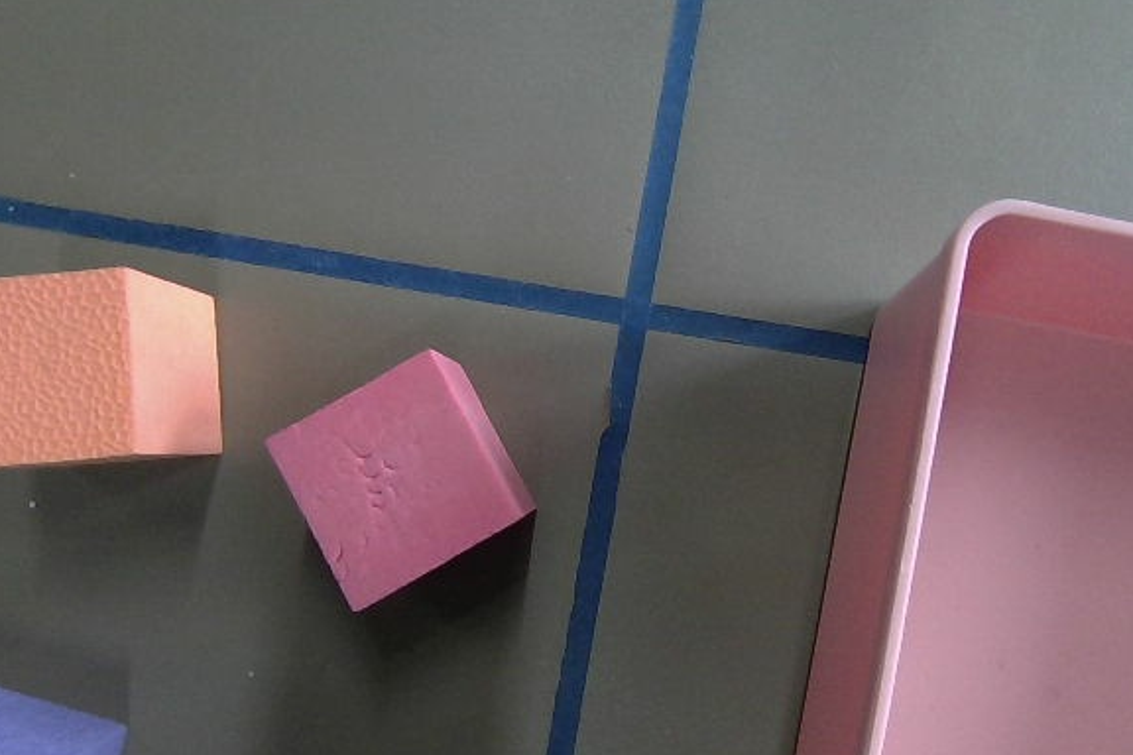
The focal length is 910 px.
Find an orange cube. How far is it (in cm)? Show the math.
Location: (89, 366)
Edge pixels: (78, 272), (90, 460)
Size in pixels = √((90 - 78)² + (460 - 272)²) = 188 px
Actual size ≈ 6.0 cm
Depth = focal length · actual size / size in pixels = 910 · 6.0 / 188 = 29.0 cm
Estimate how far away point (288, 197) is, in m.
0.350
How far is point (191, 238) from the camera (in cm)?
35.1
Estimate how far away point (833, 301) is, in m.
0.342
